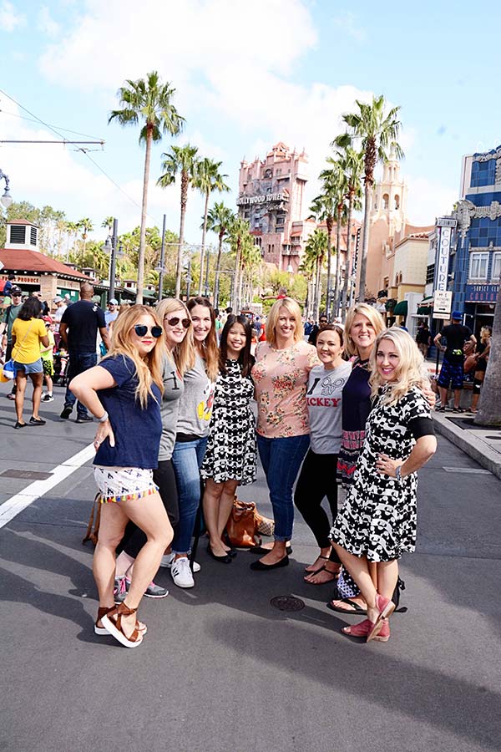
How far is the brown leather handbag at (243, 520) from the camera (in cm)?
525.4
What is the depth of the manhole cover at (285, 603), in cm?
425.8
